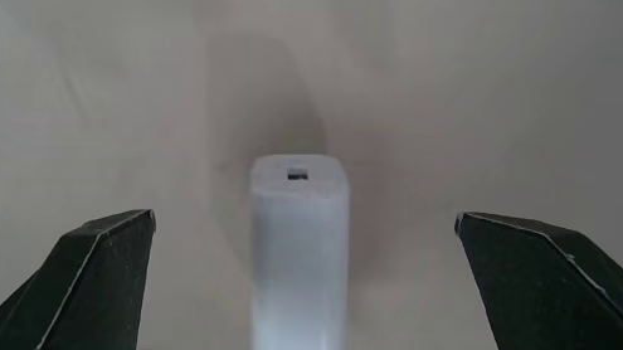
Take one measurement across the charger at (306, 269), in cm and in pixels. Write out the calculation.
Actual span ~ 2.2 cm
Endpoints: (253, 269), (347, 269)
Span in the image = 347 - 253 = 94 px
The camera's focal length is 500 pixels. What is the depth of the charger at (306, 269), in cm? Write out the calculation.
Distance from the camera = focal length * actual span / span in the image = 500 * 2.2 / 94 = 11.7 cm
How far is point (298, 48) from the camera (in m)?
0.139
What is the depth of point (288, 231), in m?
0.113
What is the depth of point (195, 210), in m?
0.149
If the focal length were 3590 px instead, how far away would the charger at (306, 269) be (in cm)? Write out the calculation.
Distance from the camera = focal length * actual span / span in the image = 3590 * 2.2 / 94 = 84.0 cm
